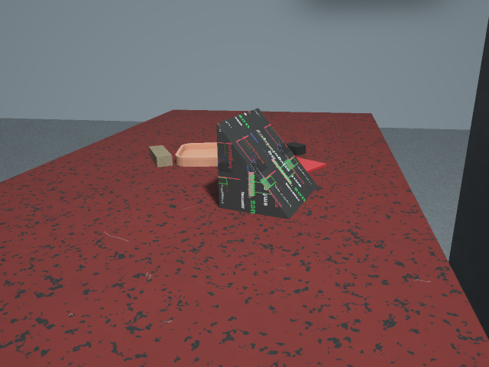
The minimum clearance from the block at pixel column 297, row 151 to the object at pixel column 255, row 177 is 0.129m.
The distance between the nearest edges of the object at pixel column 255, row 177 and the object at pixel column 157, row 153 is 0.142m.
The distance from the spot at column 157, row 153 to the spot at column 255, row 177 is 0.248m.
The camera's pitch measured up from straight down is 71 degrees.
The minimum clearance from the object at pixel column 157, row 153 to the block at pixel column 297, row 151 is 0.185m.
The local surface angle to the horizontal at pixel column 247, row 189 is 90 degrees.
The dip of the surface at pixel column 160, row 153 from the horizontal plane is 1 degree.
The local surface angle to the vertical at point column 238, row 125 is 41 degrees.
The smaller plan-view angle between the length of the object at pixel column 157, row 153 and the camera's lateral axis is 69 degrees.
